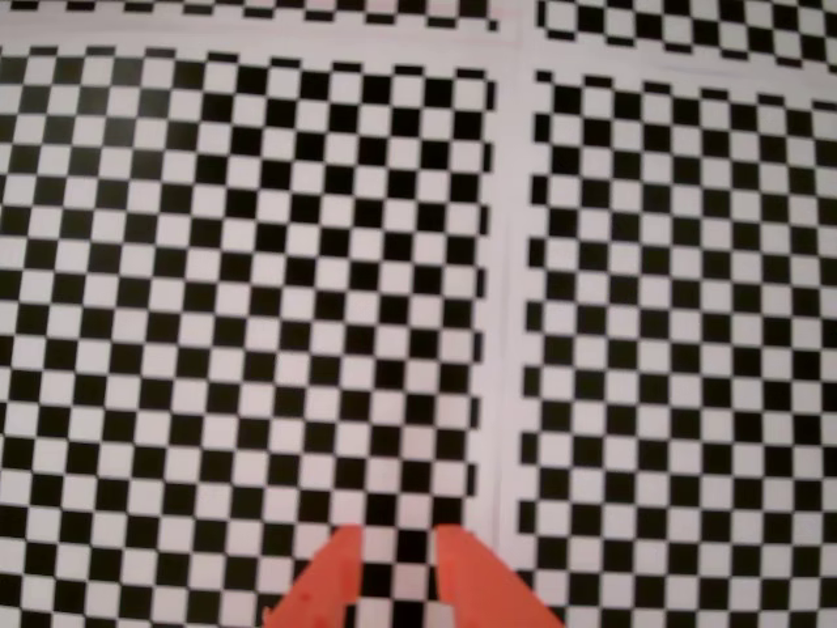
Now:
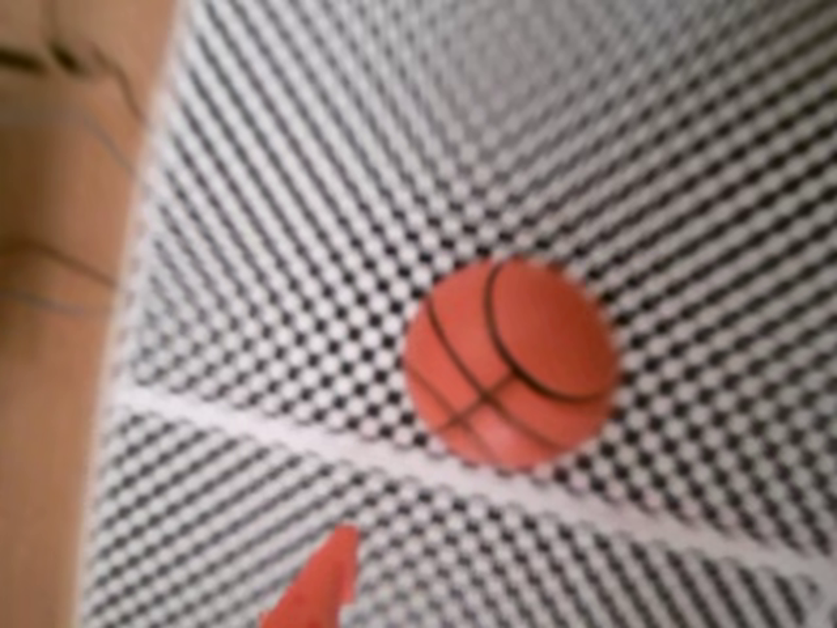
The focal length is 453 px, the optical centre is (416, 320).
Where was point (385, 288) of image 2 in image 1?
out of view
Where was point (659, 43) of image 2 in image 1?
out of view
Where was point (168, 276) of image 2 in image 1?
out of view
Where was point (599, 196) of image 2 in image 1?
out of view
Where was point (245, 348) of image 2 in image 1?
out of view
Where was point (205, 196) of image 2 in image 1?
out of view
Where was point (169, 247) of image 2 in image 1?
out of view
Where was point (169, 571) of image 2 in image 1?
out of view
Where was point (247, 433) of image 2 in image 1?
out of view
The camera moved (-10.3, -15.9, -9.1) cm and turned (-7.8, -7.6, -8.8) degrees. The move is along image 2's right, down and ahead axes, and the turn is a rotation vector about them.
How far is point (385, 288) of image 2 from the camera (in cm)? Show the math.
In image 1: out of view, so can't triangulate
Estimated depth ≈ 19.2 cm
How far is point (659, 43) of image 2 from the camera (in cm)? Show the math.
In image 1: out of view, so can't triangulate
Estimated depth ≈ 16.4 cm
